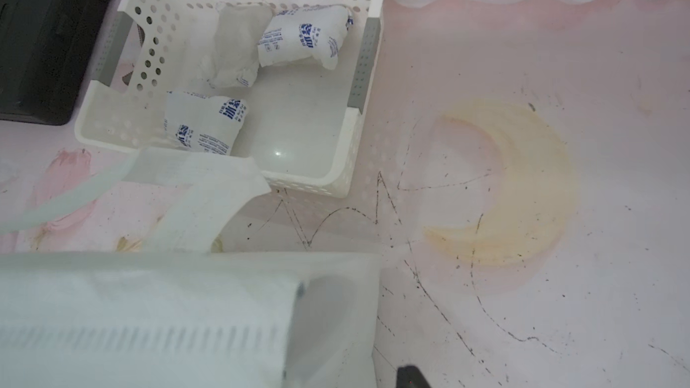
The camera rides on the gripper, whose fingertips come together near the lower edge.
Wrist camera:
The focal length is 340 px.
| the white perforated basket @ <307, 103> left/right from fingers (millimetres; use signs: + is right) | -37 |
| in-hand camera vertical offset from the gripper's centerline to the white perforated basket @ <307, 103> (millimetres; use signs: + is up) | 5 |
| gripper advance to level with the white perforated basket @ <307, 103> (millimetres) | 321 |
